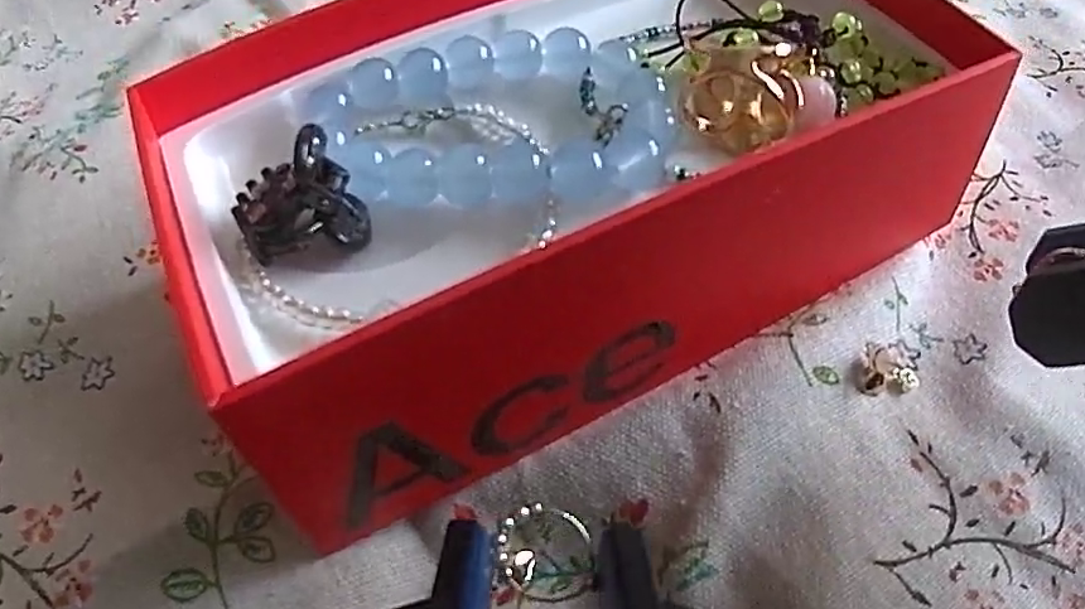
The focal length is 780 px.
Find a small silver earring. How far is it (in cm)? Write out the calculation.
Position in the image: (535, 551)
Edges: (541, 504), (545, 601)
Size in the image = √((545 − 541)² + (601 − 504)²) = 97 px
Physical size ≈ 1.9 cm
Distance = focal length × physical size / size in the image = 780 × 1.9 / 97 = 15.3 cm
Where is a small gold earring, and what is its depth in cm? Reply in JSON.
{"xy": [890, 367], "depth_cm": 16.6}
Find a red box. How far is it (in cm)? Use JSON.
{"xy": [573, 367], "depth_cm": 13.7}
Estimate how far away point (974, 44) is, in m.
0.151
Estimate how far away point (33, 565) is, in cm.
13.5
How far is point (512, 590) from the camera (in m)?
0.143
